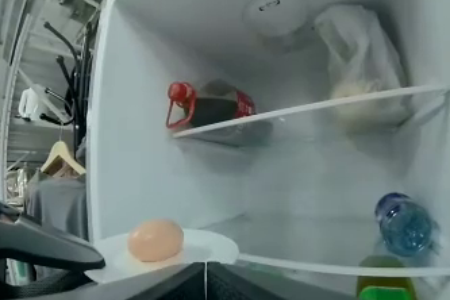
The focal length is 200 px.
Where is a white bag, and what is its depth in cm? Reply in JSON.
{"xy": [362, 56], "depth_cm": 25.5}
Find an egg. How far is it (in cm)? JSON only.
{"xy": [158, 238], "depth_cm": 18.9}
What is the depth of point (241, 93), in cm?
38.3
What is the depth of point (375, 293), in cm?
22.0
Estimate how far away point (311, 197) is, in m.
0.476
